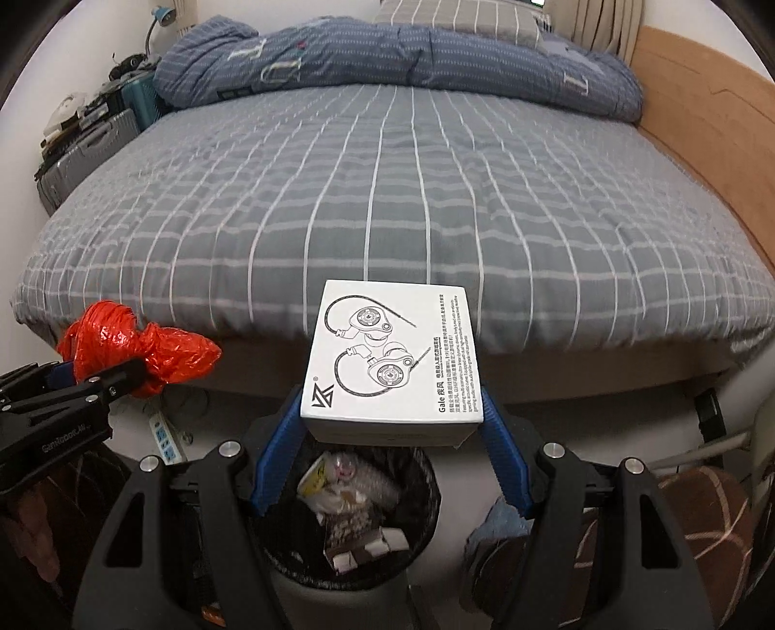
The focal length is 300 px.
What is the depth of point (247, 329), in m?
0.239
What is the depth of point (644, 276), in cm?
23.3
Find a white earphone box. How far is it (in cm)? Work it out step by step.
Position in the image: (391, 372)
Edge pixels: (309, 360), (477, 369)
Size in the image = √((477 - 309)² + (369 - 360)²) = 168 px
Real size ≈ 6.7 cm
Distance from the camera = focal length × real size / size in the image = 300 × 6.7 / 168 = 12.0 cm
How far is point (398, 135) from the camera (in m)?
0.384
